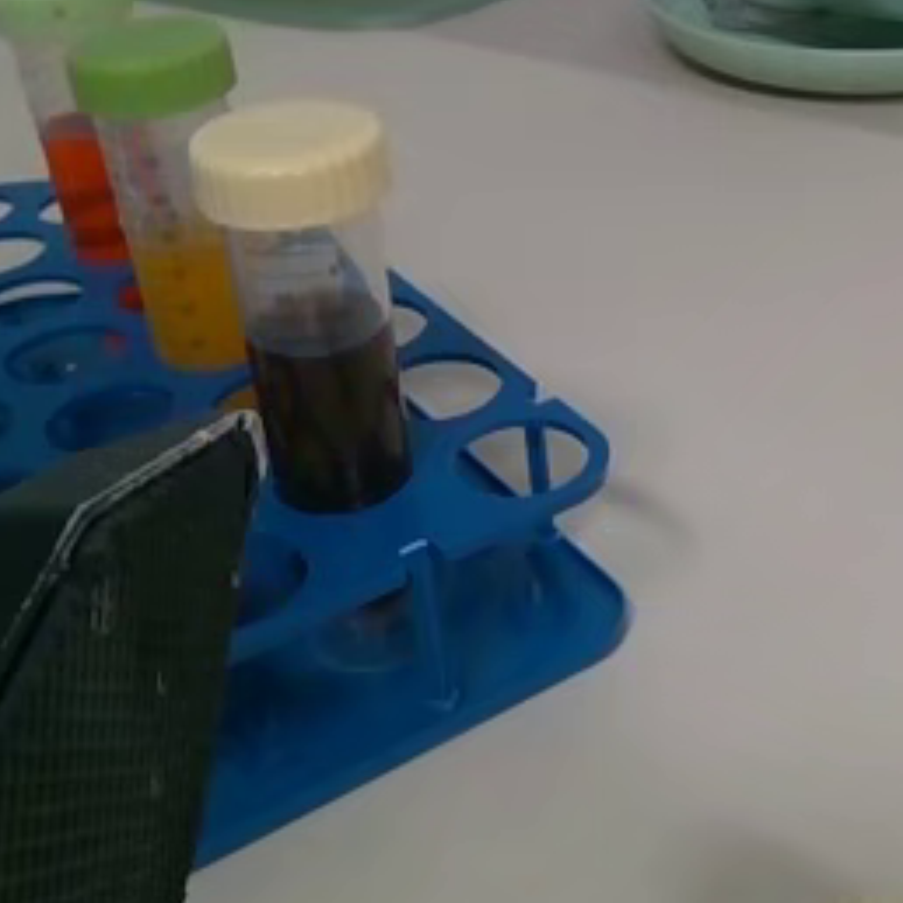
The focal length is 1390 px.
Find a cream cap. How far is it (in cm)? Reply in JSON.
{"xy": [292, 162], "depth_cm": 22.9}
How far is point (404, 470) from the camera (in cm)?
26.4
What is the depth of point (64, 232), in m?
0.367
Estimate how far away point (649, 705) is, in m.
0.281
